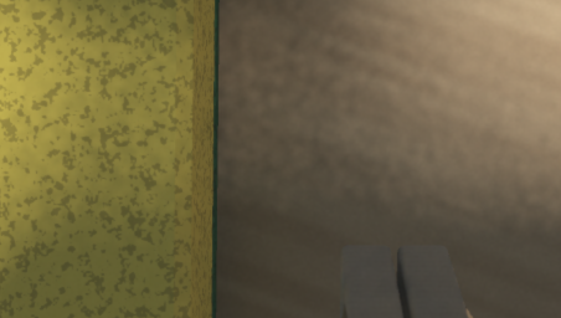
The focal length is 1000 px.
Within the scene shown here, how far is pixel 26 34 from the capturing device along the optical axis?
0.134 m

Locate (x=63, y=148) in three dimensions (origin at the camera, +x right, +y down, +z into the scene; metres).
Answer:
(-0.029, -0.001, 0.134)

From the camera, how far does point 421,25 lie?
0.543ft

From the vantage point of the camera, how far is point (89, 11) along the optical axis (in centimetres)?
13.3

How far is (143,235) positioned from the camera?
5.27 inches

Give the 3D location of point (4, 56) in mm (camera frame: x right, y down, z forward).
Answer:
(-37, -14, 134)

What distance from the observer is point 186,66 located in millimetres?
134

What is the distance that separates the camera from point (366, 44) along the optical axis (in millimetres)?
166

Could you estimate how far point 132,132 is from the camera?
0.133 m

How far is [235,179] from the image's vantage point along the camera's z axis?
168 mm

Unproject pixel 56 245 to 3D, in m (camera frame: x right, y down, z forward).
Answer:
(-0.030, 0.012, 0.134)

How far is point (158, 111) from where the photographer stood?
133 millimetres
